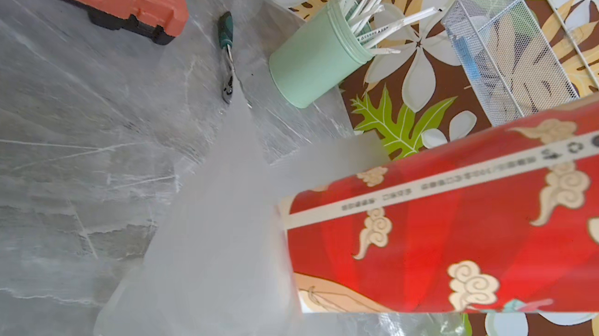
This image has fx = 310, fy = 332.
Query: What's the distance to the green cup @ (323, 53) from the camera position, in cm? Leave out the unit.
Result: 48.4
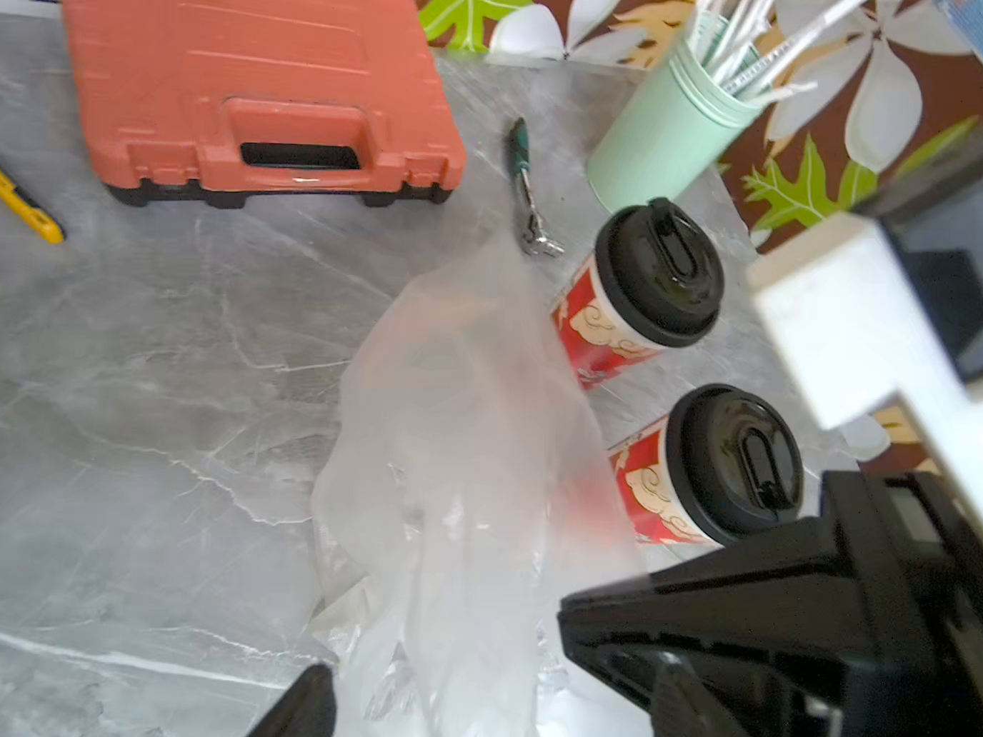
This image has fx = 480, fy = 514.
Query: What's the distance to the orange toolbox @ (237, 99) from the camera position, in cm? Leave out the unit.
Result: 34.0
